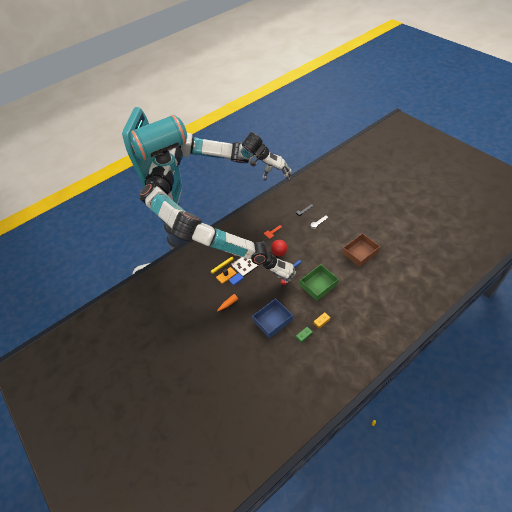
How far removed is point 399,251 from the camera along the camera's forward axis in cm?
192.5

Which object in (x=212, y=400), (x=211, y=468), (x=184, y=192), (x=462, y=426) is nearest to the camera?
(x=211, y=468)

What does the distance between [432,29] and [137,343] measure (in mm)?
5187

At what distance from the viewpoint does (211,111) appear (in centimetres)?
428.4

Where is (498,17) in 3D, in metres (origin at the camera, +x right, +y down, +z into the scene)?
(2.948, -2.900, 5.023)

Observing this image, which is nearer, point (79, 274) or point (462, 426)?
point (462, 426)

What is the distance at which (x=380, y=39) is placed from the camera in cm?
491.4

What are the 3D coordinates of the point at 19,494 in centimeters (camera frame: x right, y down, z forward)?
(-126.1, 127.2, 220.3)

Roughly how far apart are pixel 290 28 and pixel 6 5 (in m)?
3.38

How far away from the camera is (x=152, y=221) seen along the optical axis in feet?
11.05

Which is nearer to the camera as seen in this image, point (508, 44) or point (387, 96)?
point (387, 96)

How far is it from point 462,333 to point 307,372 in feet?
4.72

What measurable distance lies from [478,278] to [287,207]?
3.111ft

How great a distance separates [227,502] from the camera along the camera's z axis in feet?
4.45

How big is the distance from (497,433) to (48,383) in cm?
222.7

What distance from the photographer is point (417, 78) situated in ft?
14.23

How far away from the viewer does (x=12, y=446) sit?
7.741 ft

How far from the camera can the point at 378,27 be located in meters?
5.09

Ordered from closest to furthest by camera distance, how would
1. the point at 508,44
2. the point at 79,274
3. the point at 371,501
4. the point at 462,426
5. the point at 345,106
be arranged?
1. the point at 371,501
2. the point at 462,426
3. the point at 79,274
4. the point at 345,106
5. the point at 508,44

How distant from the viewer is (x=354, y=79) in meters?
4.42

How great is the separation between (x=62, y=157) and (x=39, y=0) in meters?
2.46

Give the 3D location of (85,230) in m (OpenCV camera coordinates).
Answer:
(-1.390, -0.208, 3.368)
